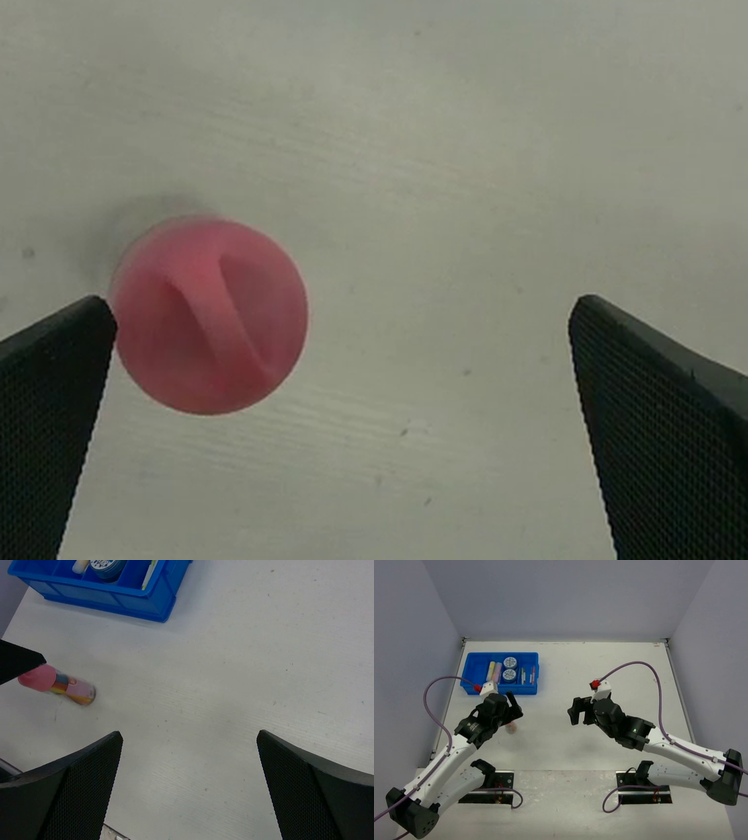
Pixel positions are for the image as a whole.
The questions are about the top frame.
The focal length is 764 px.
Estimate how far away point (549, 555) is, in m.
0.33
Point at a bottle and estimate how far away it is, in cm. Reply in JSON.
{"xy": [211, 316], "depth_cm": 15.2}
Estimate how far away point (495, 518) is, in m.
0.32
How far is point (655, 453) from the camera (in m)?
0.11
